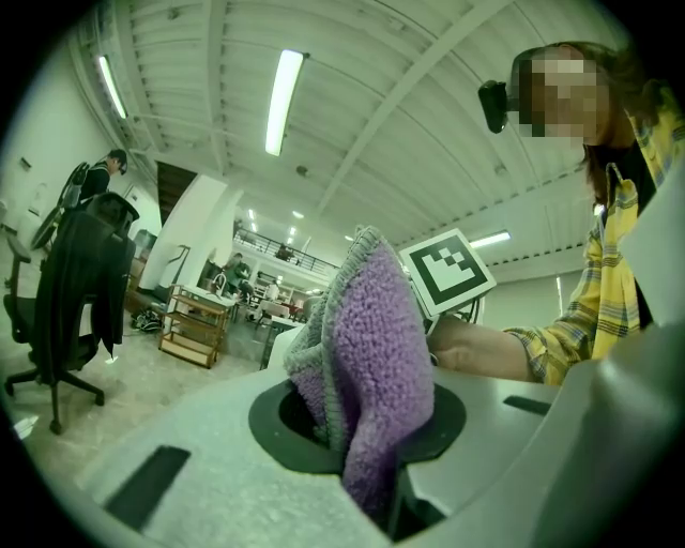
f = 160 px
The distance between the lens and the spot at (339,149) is 179 centimetres.
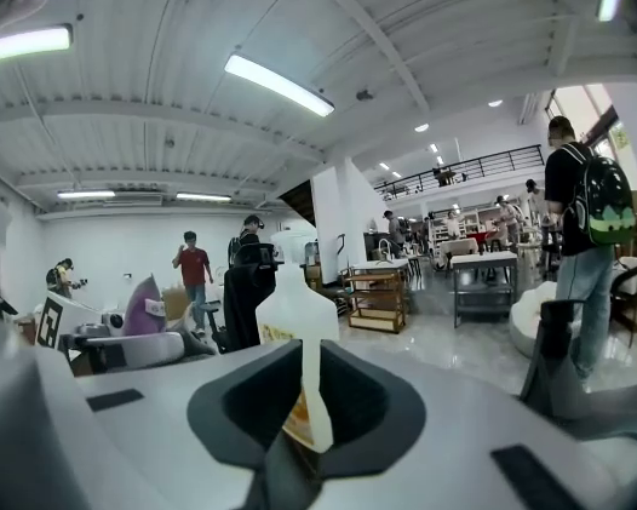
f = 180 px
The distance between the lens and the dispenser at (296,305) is 19 centimetres.
